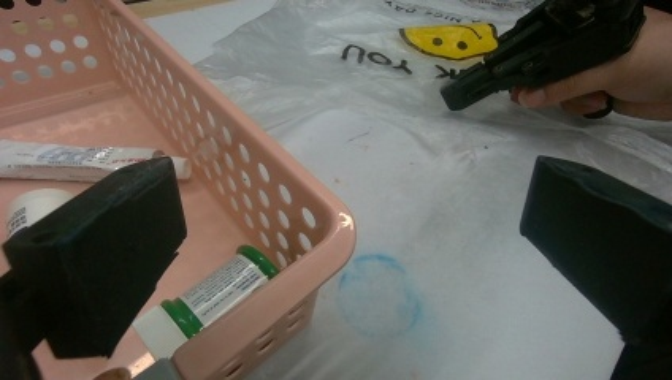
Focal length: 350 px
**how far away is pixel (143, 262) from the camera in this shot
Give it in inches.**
Its depth is about 2.7in.

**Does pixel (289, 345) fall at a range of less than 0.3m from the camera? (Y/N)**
Y.

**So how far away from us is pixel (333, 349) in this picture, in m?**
Maybe 0.167m.

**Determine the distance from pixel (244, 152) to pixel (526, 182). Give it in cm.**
My estimate is 21.4cm.

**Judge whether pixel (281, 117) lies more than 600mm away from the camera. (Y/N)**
N.

